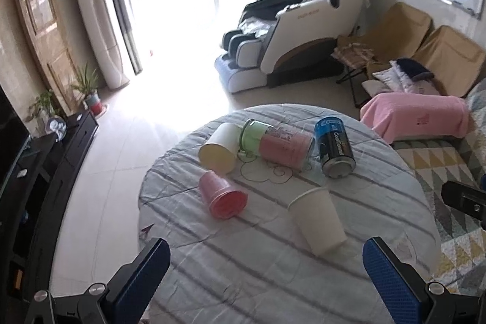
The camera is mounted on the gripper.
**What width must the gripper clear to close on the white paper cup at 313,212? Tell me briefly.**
Roughly 5.9 cm.

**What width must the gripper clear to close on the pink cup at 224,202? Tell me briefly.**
Roughly 5.5 cm.

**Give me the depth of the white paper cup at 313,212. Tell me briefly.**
32.8 cm.

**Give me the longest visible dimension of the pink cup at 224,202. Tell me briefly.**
8.5 cm or so.

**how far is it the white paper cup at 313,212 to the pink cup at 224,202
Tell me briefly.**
Somewhere around 13.6 cm.

